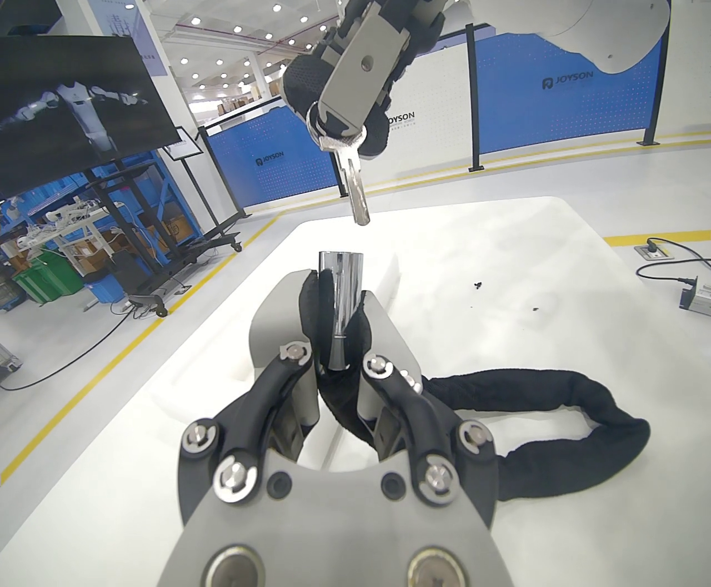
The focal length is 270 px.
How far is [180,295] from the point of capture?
2.12 metres

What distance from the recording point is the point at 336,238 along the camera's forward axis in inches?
23.20

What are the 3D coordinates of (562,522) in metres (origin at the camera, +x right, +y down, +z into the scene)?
(0.139, 0.139, 0.149)

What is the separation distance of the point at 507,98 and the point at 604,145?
39.11 inches

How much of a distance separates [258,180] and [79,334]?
249.4 cm

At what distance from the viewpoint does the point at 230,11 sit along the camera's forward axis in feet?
11.41

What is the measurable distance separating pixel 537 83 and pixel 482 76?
46.5 centimetres

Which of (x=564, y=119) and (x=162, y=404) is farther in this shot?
(x=564, y=119)

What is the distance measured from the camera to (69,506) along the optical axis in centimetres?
22.6

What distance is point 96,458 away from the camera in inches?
10.58

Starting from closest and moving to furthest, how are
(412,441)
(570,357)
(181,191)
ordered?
(412,441) → (570,357) → (181,191)

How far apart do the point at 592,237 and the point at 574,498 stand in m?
0.39

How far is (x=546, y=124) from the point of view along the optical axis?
7.350 feet

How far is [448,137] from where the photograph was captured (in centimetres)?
255.1

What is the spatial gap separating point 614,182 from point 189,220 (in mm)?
3842

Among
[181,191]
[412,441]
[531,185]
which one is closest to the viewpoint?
[412,441]

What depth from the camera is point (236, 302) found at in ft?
1.51

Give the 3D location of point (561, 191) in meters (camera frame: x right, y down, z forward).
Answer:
(1.582, -0.765, 1.809)

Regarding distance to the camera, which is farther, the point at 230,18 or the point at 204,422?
the point at 230,18

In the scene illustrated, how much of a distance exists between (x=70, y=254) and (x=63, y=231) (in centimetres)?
68.3

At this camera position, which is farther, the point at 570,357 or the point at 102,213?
the point at 102,213

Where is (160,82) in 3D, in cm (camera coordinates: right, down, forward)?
(-192.0, -231.8, 265.8)

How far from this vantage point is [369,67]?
0.365 ft
